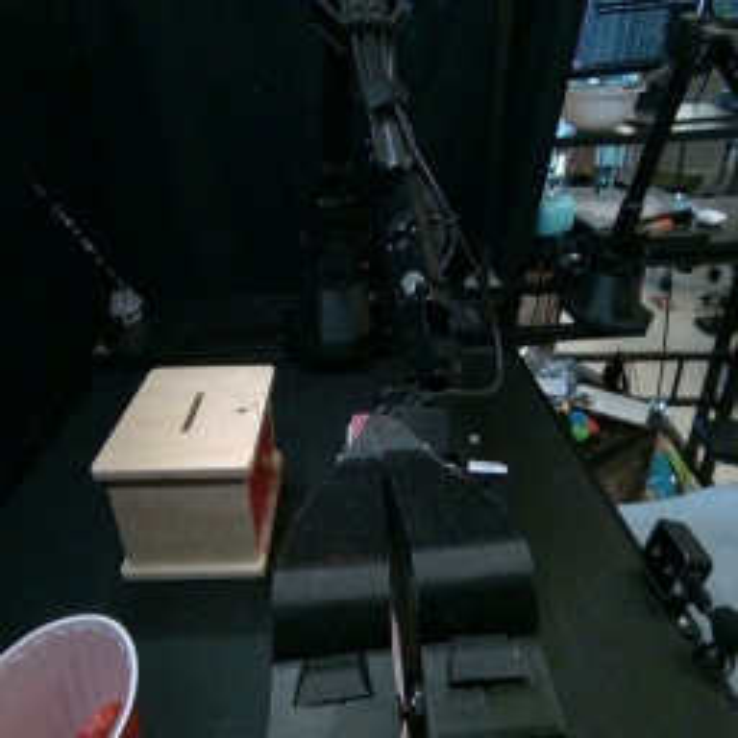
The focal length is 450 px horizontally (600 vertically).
viewer distance to pixel [376, 50] (centimetres) = 53.6
